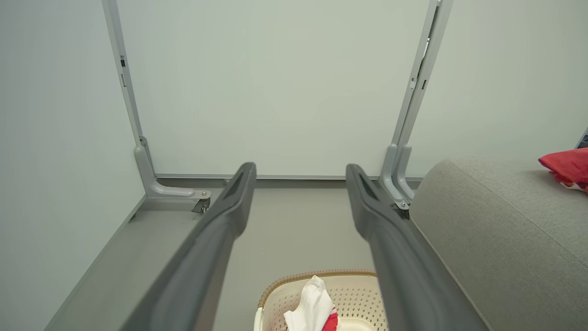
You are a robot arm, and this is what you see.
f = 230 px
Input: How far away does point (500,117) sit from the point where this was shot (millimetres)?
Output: The depth is 923 mm.
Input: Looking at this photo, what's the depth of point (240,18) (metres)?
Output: 0.666 m.
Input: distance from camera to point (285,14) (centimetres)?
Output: Point (285,14) sits about 67.5 cm away.
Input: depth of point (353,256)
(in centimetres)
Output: That's 70.9 cm.
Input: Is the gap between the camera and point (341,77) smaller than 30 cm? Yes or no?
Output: no
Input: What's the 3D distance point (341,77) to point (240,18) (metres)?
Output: Roughly 0.374 m.
